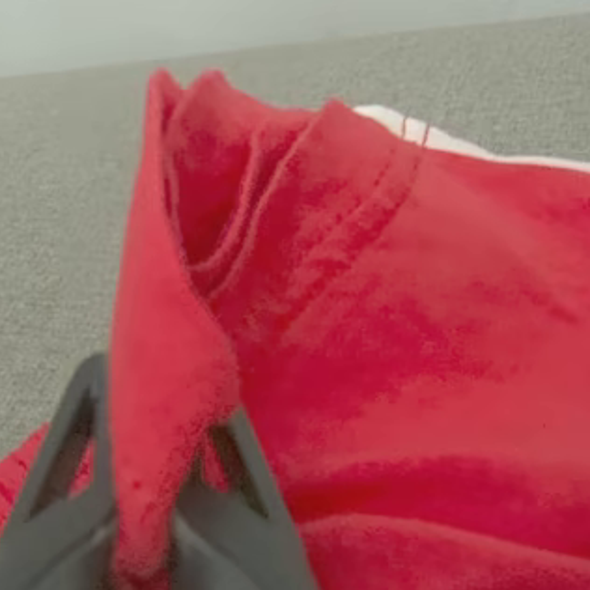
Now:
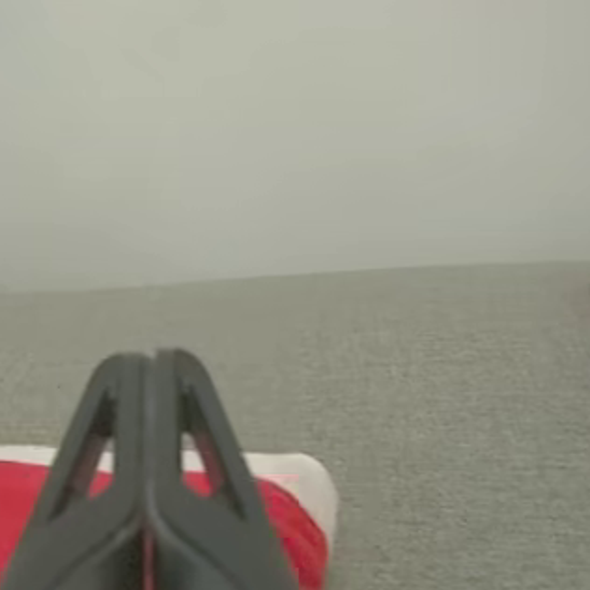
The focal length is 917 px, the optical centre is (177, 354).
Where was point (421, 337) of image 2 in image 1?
out of view
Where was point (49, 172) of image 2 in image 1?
out of view
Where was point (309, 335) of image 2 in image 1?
out of view
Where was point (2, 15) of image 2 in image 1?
out of view
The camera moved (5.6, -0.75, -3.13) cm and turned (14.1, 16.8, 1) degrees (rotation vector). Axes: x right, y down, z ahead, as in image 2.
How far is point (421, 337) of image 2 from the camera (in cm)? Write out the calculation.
In image 1: out of view, so can't triangulate
Estimated depth ≈ 35.9 cm
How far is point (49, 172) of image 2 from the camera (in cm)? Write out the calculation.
In image 1: out of view, so can't triangulate
Estimated depth ≈ 59.0 cm
